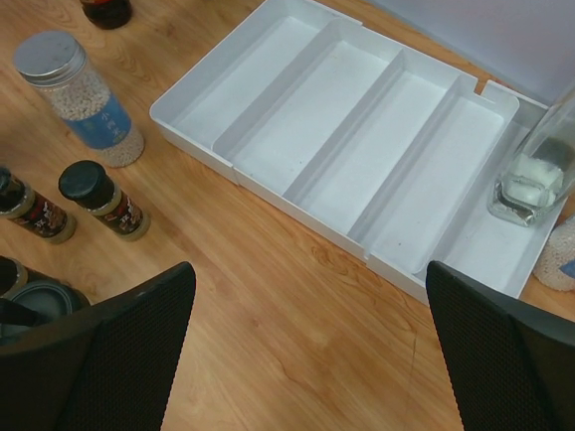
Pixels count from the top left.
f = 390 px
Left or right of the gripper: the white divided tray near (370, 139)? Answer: Right
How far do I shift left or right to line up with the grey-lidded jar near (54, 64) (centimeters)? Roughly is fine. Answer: Left by 23 cm
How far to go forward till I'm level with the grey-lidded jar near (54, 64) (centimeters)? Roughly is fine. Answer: 24 cm
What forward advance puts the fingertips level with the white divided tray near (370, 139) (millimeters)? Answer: 300 mm
